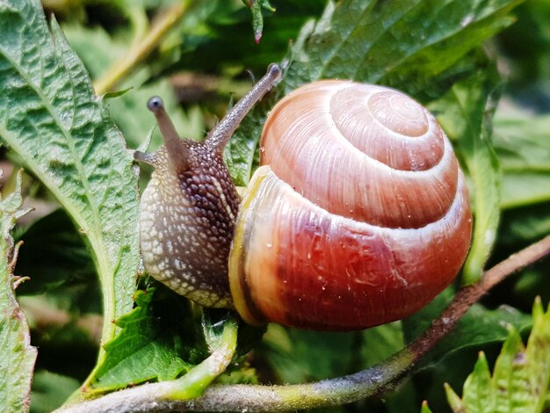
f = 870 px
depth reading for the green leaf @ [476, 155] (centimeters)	7.8
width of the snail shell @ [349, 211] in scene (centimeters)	1.9
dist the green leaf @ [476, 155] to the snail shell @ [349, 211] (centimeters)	2.0
